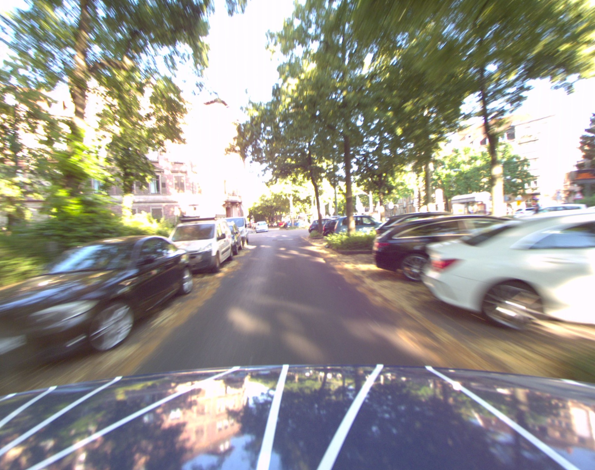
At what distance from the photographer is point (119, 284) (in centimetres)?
393

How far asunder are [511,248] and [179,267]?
18.7ft

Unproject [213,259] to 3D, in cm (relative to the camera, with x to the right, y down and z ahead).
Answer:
(-260, 75, 841)

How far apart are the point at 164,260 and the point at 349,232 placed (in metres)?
8.95

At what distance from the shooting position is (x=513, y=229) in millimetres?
3983

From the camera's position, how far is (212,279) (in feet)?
27.2

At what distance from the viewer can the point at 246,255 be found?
1366cm

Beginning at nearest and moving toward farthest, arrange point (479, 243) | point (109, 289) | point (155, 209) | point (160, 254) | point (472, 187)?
point (109, 289) → point (479, 243) → point (160, 254) → point (155, 209) → point (472, 187)

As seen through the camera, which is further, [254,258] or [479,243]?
[254,258]

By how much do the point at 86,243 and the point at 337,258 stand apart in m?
8.28

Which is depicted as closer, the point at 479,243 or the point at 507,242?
the point at 507,242

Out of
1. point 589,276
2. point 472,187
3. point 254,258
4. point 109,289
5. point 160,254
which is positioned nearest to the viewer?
point 589,276

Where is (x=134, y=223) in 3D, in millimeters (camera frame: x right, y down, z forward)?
(-7190, -497, 11911)

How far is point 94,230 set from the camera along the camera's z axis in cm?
841

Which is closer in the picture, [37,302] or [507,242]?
[37,302]

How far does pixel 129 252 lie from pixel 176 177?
32.5m

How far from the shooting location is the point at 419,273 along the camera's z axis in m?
6.43

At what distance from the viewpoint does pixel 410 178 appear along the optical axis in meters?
52.5

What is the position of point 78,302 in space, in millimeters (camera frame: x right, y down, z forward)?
(-2636, 811, 3255)

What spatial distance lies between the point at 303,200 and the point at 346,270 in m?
50.8

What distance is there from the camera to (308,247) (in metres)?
15.5

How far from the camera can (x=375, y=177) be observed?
22017 millimetres

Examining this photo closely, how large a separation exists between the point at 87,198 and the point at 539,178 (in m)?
75.1
